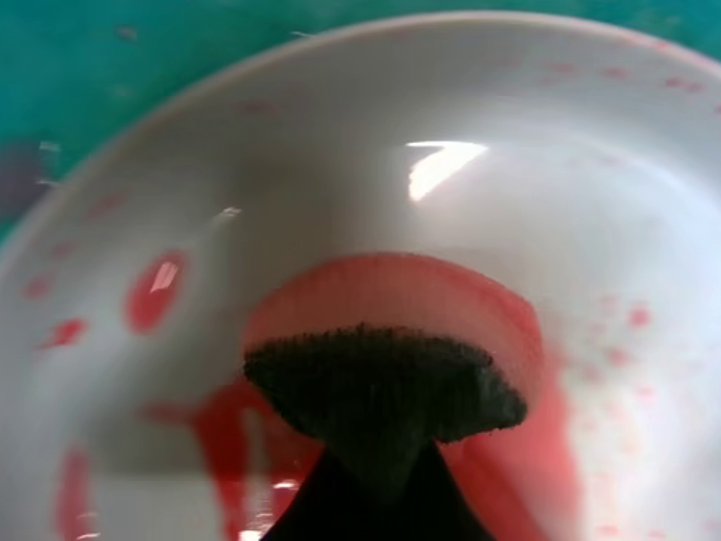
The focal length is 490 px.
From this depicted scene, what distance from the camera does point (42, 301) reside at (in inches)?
3.55

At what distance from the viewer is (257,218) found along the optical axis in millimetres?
94

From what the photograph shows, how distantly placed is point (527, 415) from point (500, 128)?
5.9 centimetres

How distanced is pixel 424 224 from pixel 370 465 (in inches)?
1.77

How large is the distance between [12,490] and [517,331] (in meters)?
0.101

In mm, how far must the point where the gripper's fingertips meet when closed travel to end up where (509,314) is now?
37

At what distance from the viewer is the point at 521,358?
97 millimetres

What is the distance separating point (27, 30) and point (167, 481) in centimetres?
8.5

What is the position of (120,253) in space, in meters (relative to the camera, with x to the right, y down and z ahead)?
(-0.044, -0.003, 0.091)

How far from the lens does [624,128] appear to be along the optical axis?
0.091m

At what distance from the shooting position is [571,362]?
0.326 ft

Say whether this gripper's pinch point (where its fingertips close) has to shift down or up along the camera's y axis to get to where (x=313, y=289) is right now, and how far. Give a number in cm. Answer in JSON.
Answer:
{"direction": "up", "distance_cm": 3.0}

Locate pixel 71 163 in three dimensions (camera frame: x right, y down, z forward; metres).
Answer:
(-0.052, -0.019, 0.089)

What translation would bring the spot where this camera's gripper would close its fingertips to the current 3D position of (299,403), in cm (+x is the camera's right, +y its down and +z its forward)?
(-1.4, -1.1, -0.9)

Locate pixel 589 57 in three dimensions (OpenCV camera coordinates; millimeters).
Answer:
(41, -38, 86)

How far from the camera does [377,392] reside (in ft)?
0.271

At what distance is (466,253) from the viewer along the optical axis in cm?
9.6

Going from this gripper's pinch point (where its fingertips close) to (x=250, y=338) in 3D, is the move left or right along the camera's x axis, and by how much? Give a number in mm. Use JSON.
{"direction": "left", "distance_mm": 24}

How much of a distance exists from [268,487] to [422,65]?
0.086 meters

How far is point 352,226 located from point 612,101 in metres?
0.054

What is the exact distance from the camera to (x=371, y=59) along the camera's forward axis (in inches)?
3.37

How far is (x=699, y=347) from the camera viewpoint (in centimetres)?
10.0
